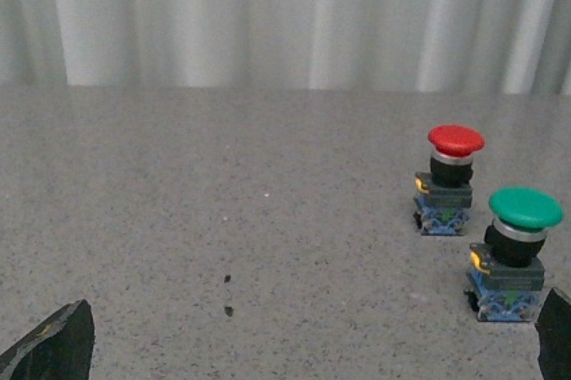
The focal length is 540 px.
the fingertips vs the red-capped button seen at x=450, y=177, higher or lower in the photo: lower
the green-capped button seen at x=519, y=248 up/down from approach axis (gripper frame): 10.0 cm down
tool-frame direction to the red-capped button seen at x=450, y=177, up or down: down
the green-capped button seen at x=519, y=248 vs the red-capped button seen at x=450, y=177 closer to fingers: green-capped button
